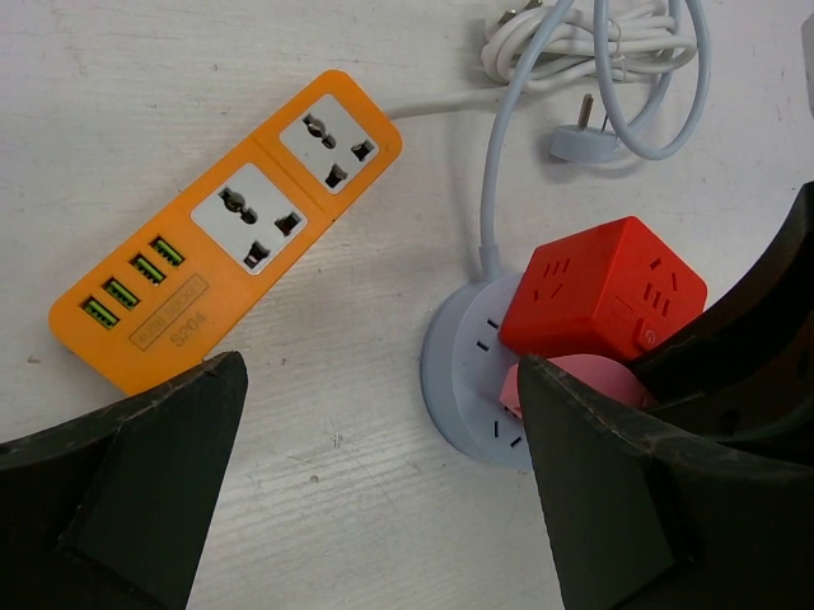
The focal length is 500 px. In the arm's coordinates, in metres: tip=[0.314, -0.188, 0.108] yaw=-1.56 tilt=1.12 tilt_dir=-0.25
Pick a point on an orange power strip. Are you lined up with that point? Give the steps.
Orange power strip: pixel (145, 317)
Spot straight below the gripper: (294, 376)
Offset right in the image ≈ -0.064 m
Offset up in the image ≈ 0.019 m
Image right, in the arm's axes = (cos(yaw), sin(yaw)) = (cos(-1.56), sin(-1.56)) = (0.011, -1.000)
Image up, in the arm's axes = (-sin(yaw), cos(yaw)) = (1.000, 0.011)
Move = offset right × image right + offset up × image up = -0.064 × (0.011, -1.000) + 0.019 × (1.000, 0.011) = (0.018, 0.064) m
Goal = tip + move = (0.314, -0.188) + (0.018, 0.064) = (0.332, -0.124) m
Distance to move = √(0.018² + 0.064²) = 0.066 m
Lined up (within 0.02 m)? 0.066 ≥ 0.02, so no
